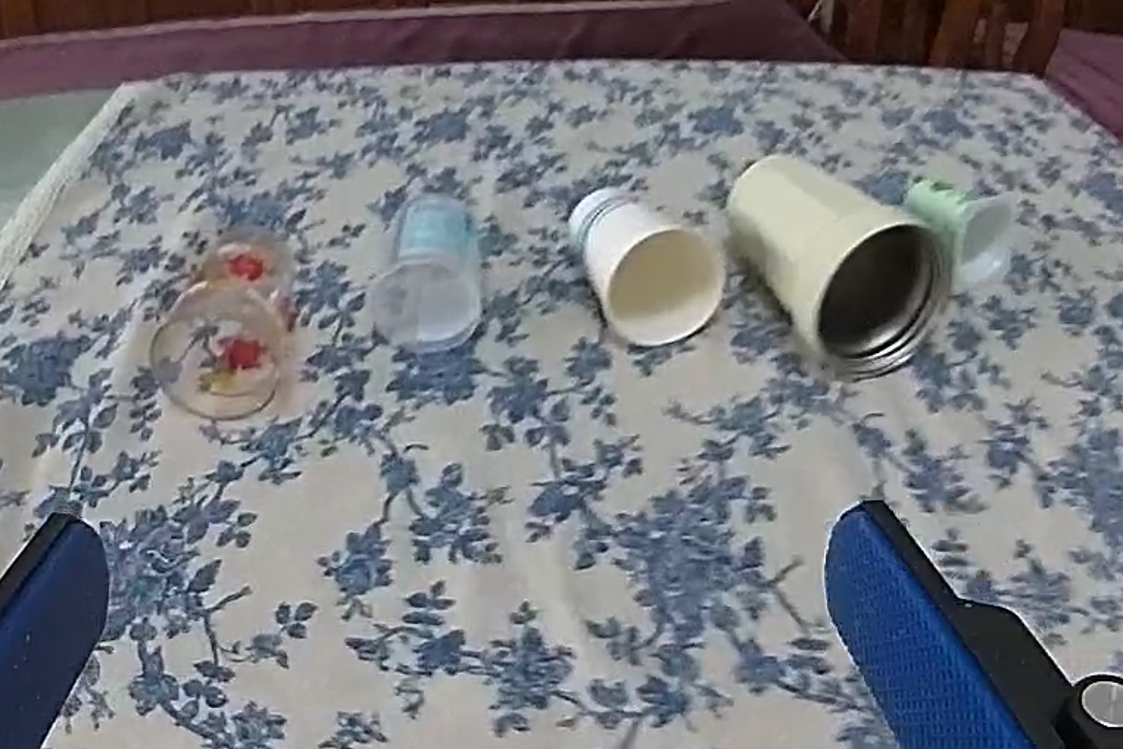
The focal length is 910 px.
The white paper cup at (655, 275) has a width of 0.068 m.
